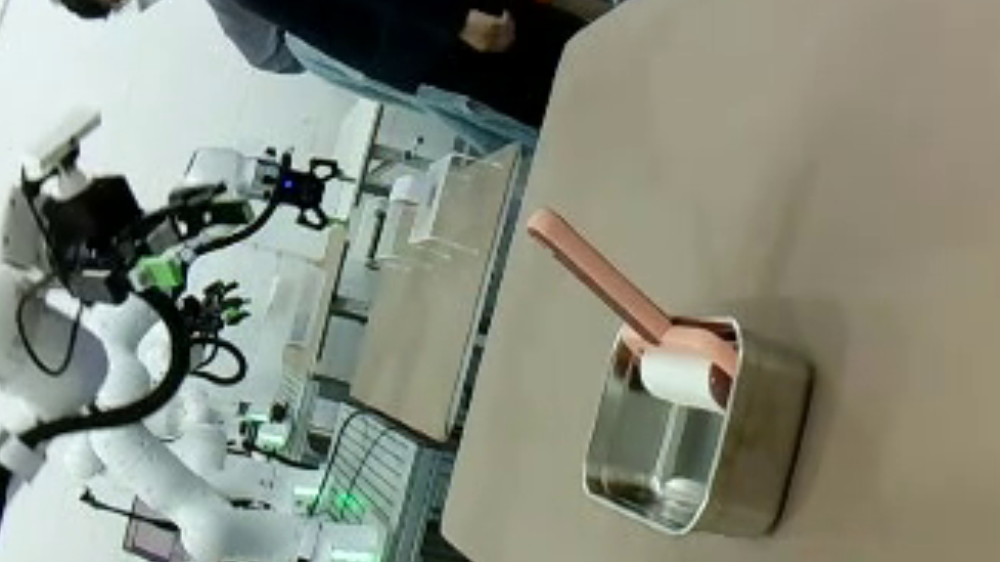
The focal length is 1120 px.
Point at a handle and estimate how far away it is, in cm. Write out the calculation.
Position in the image: (581, 259)
Edges: (532, 215), (665, 334)
Apparent size = sqrt((665 - 532)**2 + (334 - 215)**2) = 178 px
Physical size ~ 10.7 cm
Distance = focal length * physical size / apparent size = 1120 * 10.7 / 178 = 67.3 cm
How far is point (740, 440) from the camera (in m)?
0.586
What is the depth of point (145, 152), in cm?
392.4
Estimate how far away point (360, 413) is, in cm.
278.6
